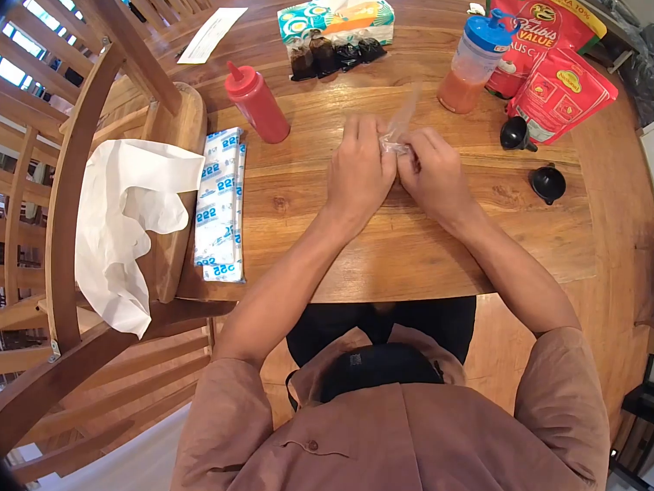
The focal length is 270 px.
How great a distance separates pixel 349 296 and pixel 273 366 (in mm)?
962

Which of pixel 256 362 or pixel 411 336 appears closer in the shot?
pixel 256 362

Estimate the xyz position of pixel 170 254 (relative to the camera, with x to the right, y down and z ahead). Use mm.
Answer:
(-237, 14, 353)

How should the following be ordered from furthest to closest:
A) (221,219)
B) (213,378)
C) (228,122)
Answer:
(228,122) → (221,219) → (213,378)

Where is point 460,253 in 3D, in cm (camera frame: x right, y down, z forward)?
(18.3, 1.2, 33.6)

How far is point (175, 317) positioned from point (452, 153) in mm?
495

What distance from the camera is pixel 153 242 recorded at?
35.1 centimetres

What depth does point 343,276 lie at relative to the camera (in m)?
0.363

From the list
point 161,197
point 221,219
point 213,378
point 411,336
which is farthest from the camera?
point 411,336

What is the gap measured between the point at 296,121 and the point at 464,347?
0.576 metres

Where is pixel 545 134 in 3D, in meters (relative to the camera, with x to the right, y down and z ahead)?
(0.349, -0.180, 0.296)

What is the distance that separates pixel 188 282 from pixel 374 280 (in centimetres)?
30.1

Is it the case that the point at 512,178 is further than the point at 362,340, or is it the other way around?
the point at 362,340

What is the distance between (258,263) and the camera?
0.388 metres

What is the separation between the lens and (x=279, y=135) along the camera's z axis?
391mm

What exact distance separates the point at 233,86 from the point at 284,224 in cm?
20.4

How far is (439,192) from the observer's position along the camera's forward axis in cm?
28.7

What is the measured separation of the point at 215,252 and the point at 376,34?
0.447 metres

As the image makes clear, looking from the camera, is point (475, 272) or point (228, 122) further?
point (228, 122)

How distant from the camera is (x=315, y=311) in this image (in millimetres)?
571

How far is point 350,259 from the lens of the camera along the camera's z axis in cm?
36.3

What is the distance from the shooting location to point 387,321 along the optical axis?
53.9 centimetres

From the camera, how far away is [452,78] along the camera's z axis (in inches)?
12.13
